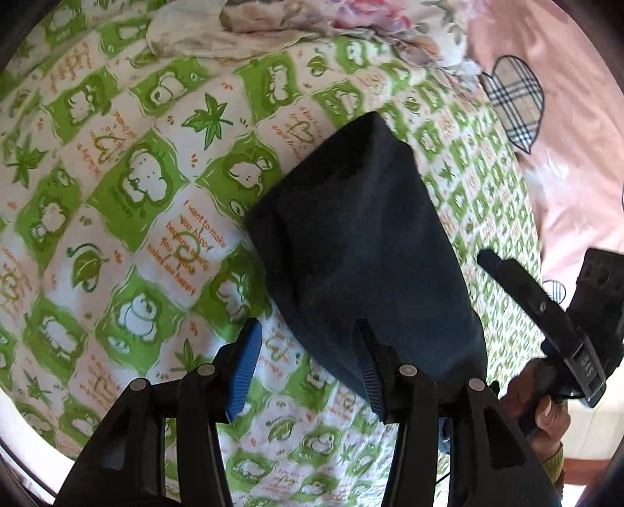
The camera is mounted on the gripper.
**farther from camera: the dark navy pants @ [362, 254] or the green patterned sheet @ [129, 183]?**
The dark navy pants.

**Is it the spot at pixel [401, 101] or the spot at pixel [357, 101] that's farther from the camera?**
The spot at pixel [401, 101].

**What's the as-the-crow-flies distance from the dark navy pants @ [362, 254] to the spot at pixel [357, 101]? A rough figure will do. Write numbers in words.**
One hundred thirty-two millimetres.

**Who's farther from the camera here, the spot at pixel [211, 326] or the spot at pixel [388, 415]?**
The spot at pixel [211, 326].

**Determine whether the spot at pixel [295, 69] or the spot at pixel [196, 383] is closer to the camera.**
The spot at pixel [196, 383].

**I'd like the distance from the camera to the spot at pixel [500, 348]. A rough figure will do. Write numbers in words.**
Three hundred eighty-four millimetres.

**How much distance lies between the green patterned sheet @ [129, 183] and the spot at pixel [500, 348], point to point? A rough figure will do. Write numbers in words.**
Six hundred forty-two millimetres.

